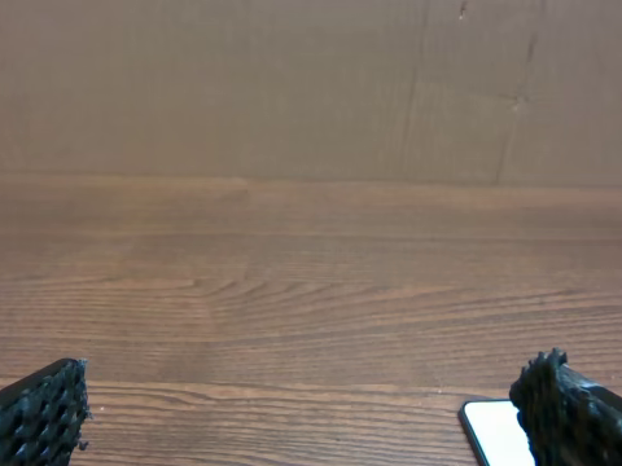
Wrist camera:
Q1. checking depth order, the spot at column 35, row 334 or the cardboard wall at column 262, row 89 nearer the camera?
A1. the spot at column 35, row 334

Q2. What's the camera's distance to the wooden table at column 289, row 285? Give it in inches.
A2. about 15.6 inches

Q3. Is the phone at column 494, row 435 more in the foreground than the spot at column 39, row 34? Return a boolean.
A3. true

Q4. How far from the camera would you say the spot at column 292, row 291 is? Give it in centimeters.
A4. about 39.0 centimeters

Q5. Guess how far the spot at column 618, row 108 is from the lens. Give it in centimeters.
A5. about 59.3 centimeters

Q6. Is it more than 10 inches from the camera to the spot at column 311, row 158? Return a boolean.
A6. true

